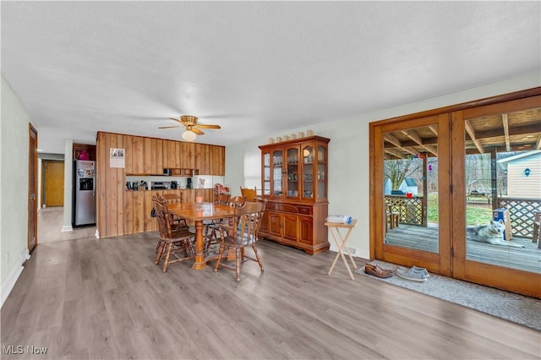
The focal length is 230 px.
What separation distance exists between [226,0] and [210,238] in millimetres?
3327

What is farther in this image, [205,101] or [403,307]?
[205,101]

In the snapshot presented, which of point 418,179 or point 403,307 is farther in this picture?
point 418,179

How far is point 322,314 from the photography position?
215cm

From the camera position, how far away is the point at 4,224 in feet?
8.34

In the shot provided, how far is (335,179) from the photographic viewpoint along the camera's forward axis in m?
4.21

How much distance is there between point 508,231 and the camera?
267 cm

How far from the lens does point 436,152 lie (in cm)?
310

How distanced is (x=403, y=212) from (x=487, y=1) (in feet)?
9.01

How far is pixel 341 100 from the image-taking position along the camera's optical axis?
10.4ft

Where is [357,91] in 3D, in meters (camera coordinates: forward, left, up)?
(2.85, -1.09, 1.10)

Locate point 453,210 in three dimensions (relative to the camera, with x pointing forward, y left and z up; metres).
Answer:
(2.94, -2.36, -0.39)

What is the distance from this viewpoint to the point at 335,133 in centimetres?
420

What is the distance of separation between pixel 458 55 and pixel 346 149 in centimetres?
211

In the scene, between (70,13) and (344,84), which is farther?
(344,84)

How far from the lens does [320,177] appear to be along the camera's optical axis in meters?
4.23

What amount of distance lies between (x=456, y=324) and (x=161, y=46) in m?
3.45

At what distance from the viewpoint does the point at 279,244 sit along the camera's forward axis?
4.58m

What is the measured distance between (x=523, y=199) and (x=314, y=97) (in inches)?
105

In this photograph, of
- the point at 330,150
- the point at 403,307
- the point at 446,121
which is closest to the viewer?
the point at 403,307

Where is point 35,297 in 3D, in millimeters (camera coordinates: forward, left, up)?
(2457, 2527, -1261)

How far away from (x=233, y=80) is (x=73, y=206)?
6.48 meters

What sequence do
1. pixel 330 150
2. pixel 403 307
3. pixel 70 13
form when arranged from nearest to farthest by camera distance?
pixel 70 13
pixel 403 307
pixel 330 150
